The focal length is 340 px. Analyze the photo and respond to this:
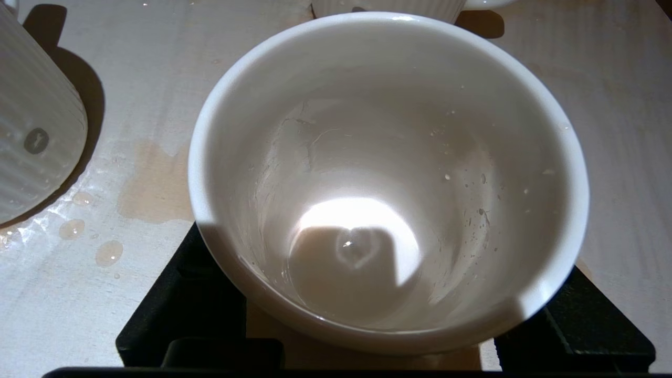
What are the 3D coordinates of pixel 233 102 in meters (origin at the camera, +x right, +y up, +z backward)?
(-0.024, 0.020, -0.079)

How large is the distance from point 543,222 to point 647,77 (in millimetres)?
269

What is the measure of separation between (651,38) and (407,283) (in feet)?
0.98

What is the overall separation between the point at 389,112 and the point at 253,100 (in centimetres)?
4.3

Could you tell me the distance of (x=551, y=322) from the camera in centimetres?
6.5

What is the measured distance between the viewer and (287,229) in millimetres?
133

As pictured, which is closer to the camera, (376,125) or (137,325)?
(137,325)

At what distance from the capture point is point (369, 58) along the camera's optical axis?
91 millimetres

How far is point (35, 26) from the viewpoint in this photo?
0.622ft

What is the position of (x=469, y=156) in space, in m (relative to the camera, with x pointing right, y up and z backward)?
(0.039, 0.010, -0.100)

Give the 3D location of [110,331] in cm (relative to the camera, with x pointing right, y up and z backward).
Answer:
(-9.5, -5.9, -13.9)

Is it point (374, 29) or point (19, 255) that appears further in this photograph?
point (19, 255)

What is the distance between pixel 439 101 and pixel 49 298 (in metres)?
0.17

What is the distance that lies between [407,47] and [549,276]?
0.06 metres

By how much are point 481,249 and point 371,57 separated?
6.1cm

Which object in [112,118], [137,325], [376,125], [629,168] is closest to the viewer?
[137,325]

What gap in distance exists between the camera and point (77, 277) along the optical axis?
0.15 meters

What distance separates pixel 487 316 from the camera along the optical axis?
5.9 centimetres

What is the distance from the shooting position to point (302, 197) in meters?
0.13

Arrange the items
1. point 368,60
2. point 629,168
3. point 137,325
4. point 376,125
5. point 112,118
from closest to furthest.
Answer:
point 137,325
point 368,60
point 376,125
point 112,118
point 629,168

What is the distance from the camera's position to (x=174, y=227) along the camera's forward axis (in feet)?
0.52

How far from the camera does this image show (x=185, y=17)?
8.16 inches
